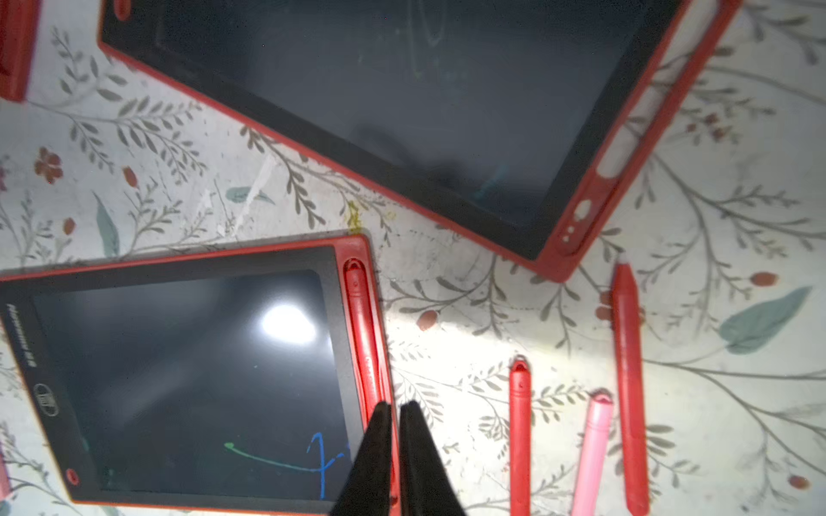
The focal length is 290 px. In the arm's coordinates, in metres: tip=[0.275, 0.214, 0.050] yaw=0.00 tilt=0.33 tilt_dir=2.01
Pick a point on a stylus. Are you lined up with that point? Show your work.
Stylus: pixel (362, 321)
Going straight down, the gripper lands at: (415, 353)
Offset right in the image ≈ -0.024 m
Offset up in the image ≈ 0.015 m
Image right, in the arm's axes = (cos(yaw), sin(yaw)) = (cos(0.00), sin(0.00)) = (1.000, 0.000)
Image up, in the arm's axes = (-sin(yaw), cos(yaw)) = (0.000, 1.000)
Move = offset right × image right + offset up × image up = -0.024 × (1.000, 0.000) + 0.015 × (0.000, 1.000) = (-0.024, 0.015) m
Goal = tip + move = (0.275, 0.214) + (-0.024, 0.015) = (0.251, 0.229) m
Length of the move = √((-0.024)² + 0.015²) = 0.028 m
Lined up (within 0.02 m)? 0.028 ≥ 0.02, so no
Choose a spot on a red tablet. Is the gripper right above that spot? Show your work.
Red tablet: pixel (179, 379)
Going straight down, the gripper lands at: (415, 353)
Offset right in the image ≈ -0.126 m
Offset up in the image ≈ -0.023 m
Image right, in the arm's axes = (cos(yaw), sin(yaw)) = (cos(0.00), sin(0.00)) = (1.000, 0.000)
Image up, in the arm's axes = (-sin(yaw), cos(yaw)) = (0.000, 1.000)
Move = offset right × image right + offset up × image up = -0.126 × (1.000, 0.000) + (-0.023) × (0.000, 1.000) = (-0.126, -0.023) m
Goal = tip + move = (0.275, 0.214) + (-0.126, -0.023) = (0.149, 0.191) m
Length of the move = √((-0.126)² + (-0.023)²) = 0.128 m
Lined up (within 0.02 m)? 0.128 ≥ 0.02, so no
